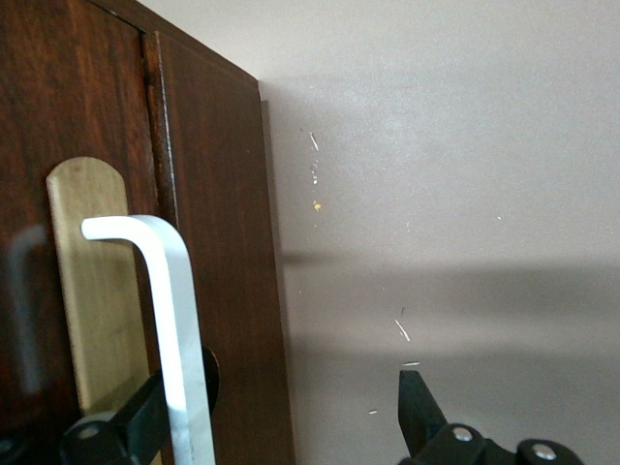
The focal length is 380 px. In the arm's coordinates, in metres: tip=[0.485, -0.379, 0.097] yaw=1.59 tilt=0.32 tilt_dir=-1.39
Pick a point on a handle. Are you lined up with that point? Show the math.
Handle: at (179, 321)
Going straight down, the gripper lands at: (344, 304)
Gap right in the image: about -0.018 m
Gap up in the image: about 0.041 m (as if seen from straight overhead; perspective puts the point's pixel below the landing spot)
Image right, in the arm's axes = (cos(yaw), sin(yaw)) = (cos(1.59), sin(1.59)) = (-0.019, 1.000)
Image up, in the arm's axes = (-sin(yaw), cos(yaw)) = (-1.000, -0.019)
Move = gap right * image right + gap up * image up = -0.018 * (-0.019, 1.000) + 0.041 * (-1.000, -0.019) = (-0.041, -0.019) m
Goal = tip + move = (0.485, -0.379) + (-0.041, -0.019) = (0.444, -0.398) m
Length of the move = sqrt((-0.041)^2 + (-0.019)^2) = 0.045 m
Lined up (within 0.02 m)? 0.045 >= 0.02, so no
